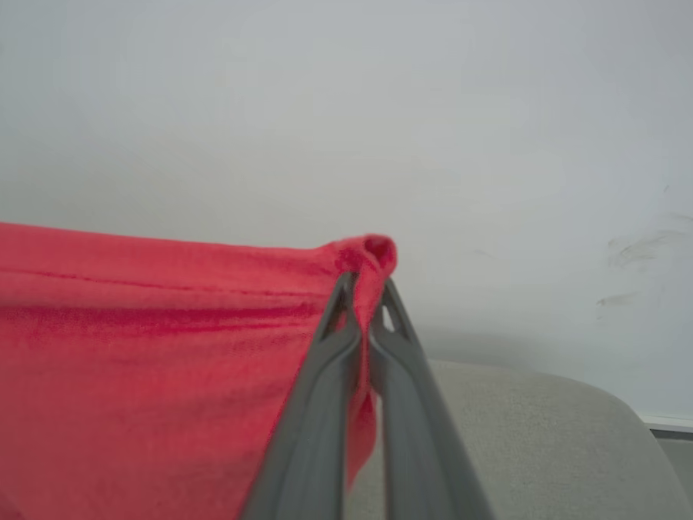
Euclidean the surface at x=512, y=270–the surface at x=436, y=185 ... 6.5 inches.
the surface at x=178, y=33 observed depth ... 13.7 inches.
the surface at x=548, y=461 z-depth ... 13.5 inches.
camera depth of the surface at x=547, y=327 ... 21.5 inches.
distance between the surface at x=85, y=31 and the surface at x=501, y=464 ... 22.2 inches.
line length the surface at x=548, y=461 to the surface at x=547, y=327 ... 9.7 inches.
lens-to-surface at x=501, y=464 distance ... 13.3 inches.
